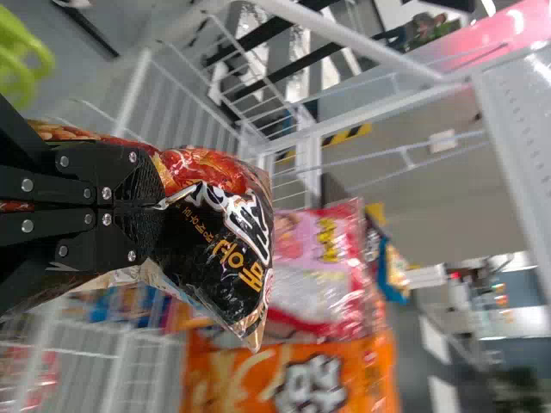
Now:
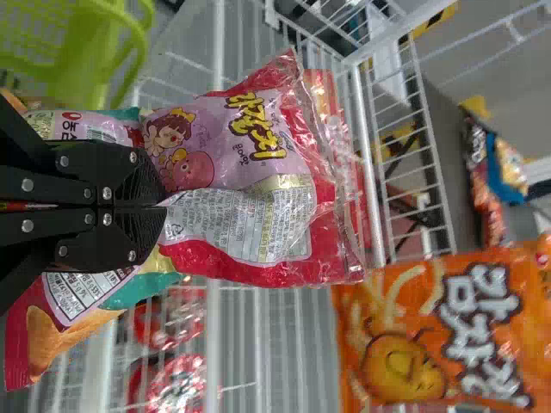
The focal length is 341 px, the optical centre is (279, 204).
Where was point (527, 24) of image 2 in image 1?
[417, 156]
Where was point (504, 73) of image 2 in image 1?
[398, 190]
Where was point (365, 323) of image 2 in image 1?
[207, 404]
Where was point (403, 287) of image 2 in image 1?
[251, 370]
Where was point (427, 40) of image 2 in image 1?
[343, 149]
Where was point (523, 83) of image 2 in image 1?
[412, 202]
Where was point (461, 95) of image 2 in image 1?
[365, 200]
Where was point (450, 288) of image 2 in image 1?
[290, 376]
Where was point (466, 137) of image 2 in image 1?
[362, 237]
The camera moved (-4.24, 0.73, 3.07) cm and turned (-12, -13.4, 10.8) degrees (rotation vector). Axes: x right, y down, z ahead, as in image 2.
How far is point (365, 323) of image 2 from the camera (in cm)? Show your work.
Same point in image 1: (207, 404)
Lens distortion: small
Corrected for the turn = (207, 404) rotated by (12, 13.4, -10.8) degrees = (319, 318)
Shift in x = 319 - 365 = -46 px
Pixels from centre = 319 - 279 = 40 px
Depth = (focal length · move right - pixels from centre · move ahead) / shift = (341 · (-4.24) - 40 · 3.07) / (-46) = (-1445.84 - 122.8) / (-46) = -1568.64 / (-46) = 34.1 cm
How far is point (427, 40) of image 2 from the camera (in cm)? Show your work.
Same point in image 1: (343, 149)
Lens distortion: small
Corrected for the turn = (343, 149) rotated by (12, 13.4, -10.8) degrees = (417, 44)
Shift in x = 417 - 427 = -10 px
Pixels from centre = 417 - 279 = 138 px
Depth = (focal length · move right - pixels from centre · move ahead) / shift = (341 · (-4.24) - 138 · 3.07) / (-10) = (-1445.84 - 423.66) / (-10) = -1869.5 / (-10) = 186.9 cm
